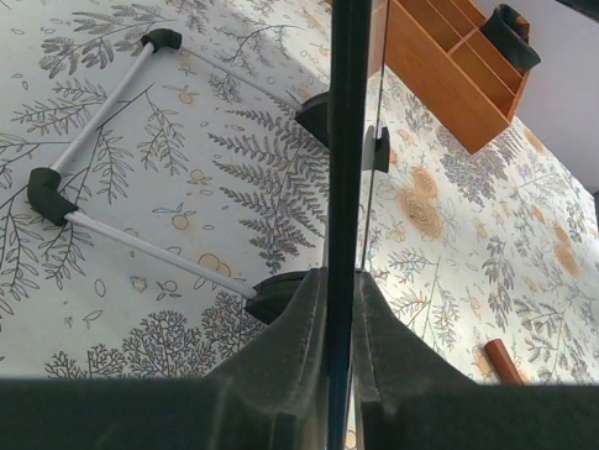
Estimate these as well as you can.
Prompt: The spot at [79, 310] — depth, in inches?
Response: 8.5

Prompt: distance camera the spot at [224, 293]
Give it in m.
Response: 0.260

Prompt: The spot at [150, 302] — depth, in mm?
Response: 235

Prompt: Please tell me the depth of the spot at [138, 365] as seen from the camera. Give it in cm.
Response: 21.7

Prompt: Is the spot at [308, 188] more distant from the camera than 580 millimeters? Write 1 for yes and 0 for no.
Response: 0

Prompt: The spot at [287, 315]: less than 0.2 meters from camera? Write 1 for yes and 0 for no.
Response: 1

